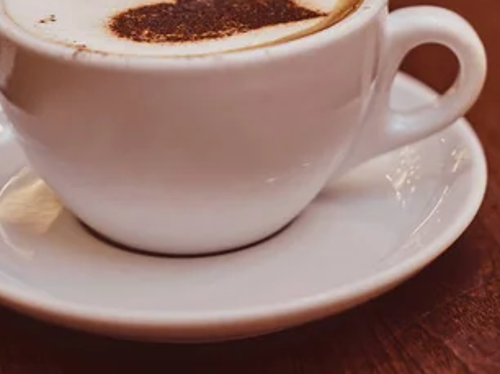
<question>Estimate the camera's range to the white coffee cup at (216, 110). [centimetres]</question>
<answer>About 41.8 centimetres</answer>
<question>Let me know the depth of the white saucer at (174, 296). [centimetres]</question>
<answer>About 43.1 centimetres</answer>
<question>Estimate depth: the saucer rim at (183, 317). [centimetres]</question>
<answer>About 40.2 centimetres</answer>
